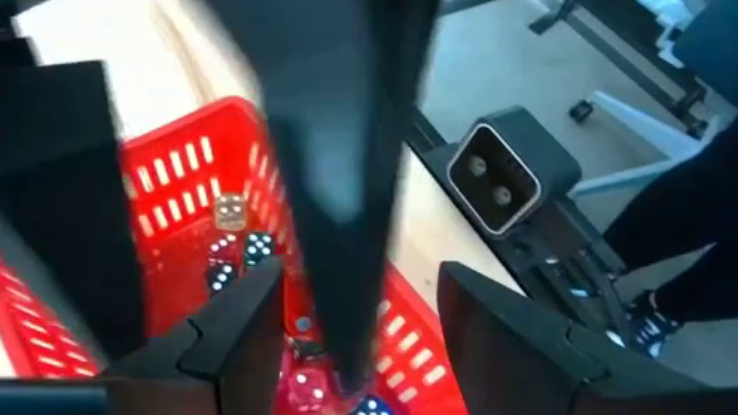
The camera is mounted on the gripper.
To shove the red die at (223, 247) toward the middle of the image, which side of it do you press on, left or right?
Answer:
left
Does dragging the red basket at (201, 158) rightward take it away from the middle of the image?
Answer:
no
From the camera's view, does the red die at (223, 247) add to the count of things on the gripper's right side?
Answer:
no
